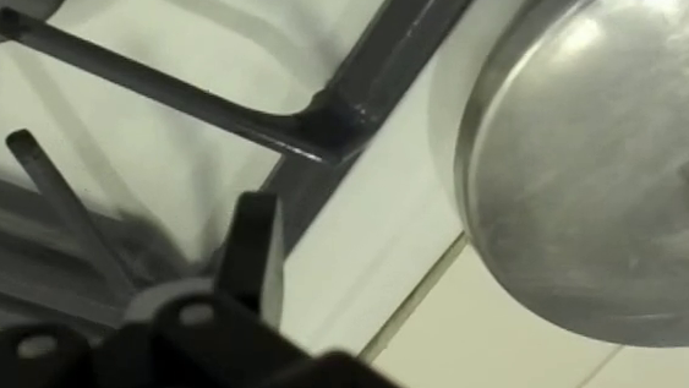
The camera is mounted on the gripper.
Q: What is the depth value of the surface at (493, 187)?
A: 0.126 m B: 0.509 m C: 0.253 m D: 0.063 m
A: C
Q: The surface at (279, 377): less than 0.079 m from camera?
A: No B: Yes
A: A
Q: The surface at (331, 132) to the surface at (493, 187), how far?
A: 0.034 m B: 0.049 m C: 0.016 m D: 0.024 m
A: B
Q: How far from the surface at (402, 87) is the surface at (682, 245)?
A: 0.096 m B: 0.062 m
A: A
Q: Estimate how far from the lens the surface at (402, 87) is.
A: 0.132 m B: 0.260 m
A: B
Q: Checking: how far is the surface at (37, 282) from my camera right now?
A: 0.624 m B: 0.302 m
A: B
